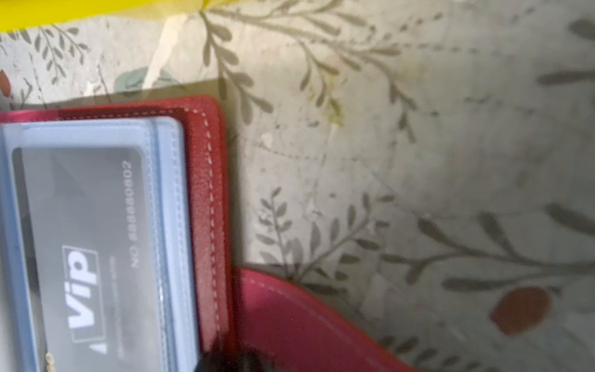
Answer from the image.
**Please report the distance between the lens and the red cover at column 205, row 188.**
3.1 inches

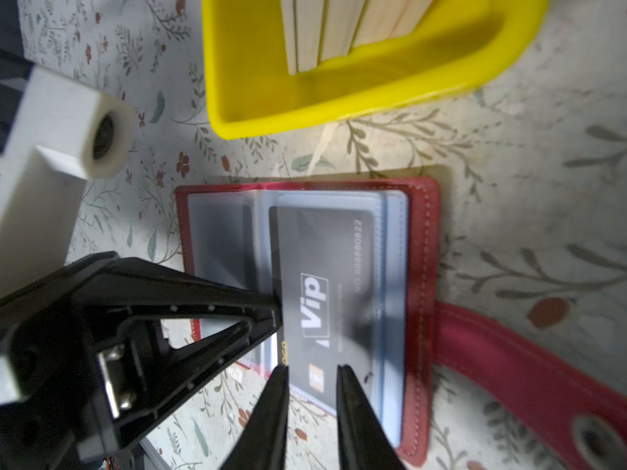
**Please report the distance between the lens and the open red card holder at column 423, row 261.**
3.7 inches

